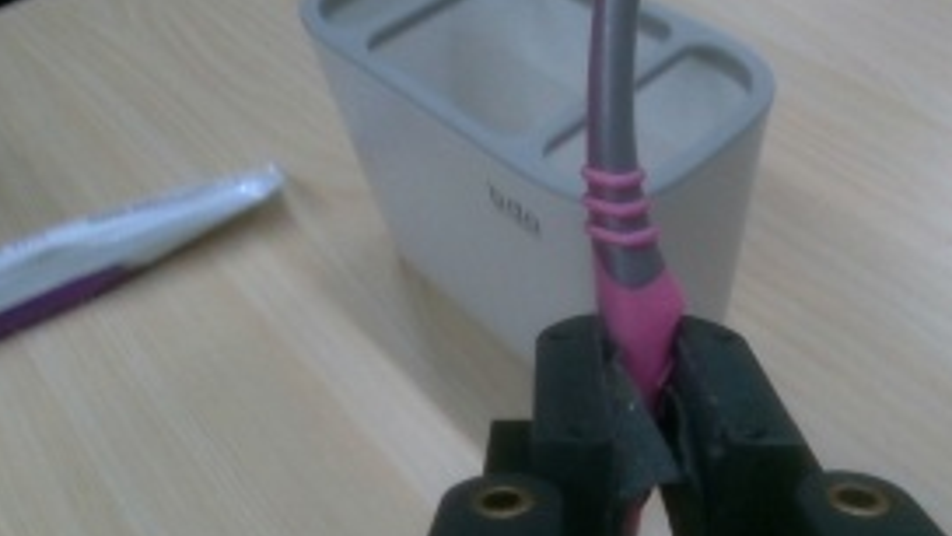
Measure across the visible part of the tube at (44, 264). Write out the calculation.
True size: about 3.1 cm
Endpoints: (33, 237), (62, 308)
Size in pixels = sqrt((62 - 33)^2 + (308 - 237)^2) = 77 px
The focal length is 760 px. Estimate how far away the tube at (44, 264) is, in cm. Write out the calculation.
Distance from the camera = focal length * true size / size in pixels = 760 * 3.1 / 77 = 30.6 cm
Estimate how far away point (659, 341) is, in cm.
9.8
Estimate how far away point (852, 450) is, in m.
0.263
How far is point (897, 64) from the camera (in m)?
0.380
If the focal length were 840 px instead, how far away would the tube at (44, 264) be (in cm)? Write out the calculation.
Distance from the camera = focal length * true size / size in pixels = 840 * 3.1 / 77 = 33.8 cm
